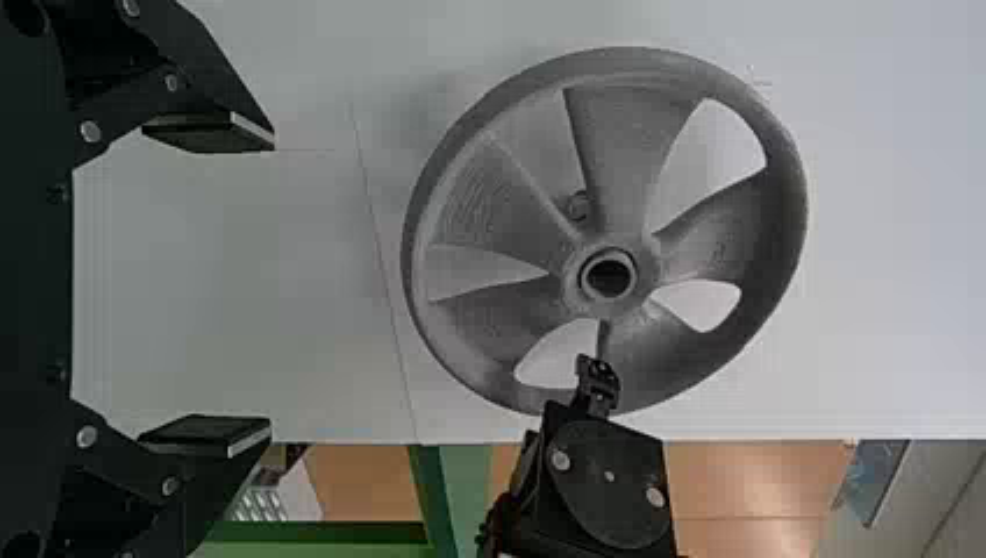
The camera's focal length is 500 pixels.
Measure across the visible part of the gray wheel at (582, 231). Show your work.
True size ~ 26.3 cm
Edges: (405, 231), (803, 231)
Apparent size = 803 - 405 = 398 px
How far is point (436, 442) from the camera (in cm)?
60.6
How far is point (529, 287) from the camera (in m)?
0.396
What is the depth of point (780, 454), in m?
1.210
